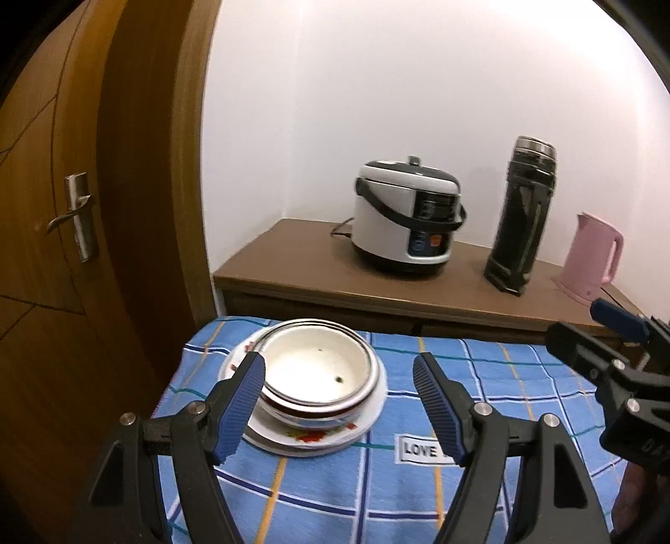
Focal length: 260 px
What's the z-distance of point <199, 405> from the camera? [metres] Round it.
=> 0.07 metres.
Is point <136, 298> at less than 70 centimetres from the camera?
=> Yes.
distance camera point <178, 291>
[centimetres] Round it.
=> 36 centimetres.
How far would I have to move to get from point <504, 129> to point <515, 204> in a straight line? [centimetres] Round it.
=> 37 centimetres.
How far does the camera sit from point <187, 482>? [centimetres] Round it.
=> 4 centimetres.
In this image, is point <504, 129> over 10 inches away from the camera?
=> Yes.
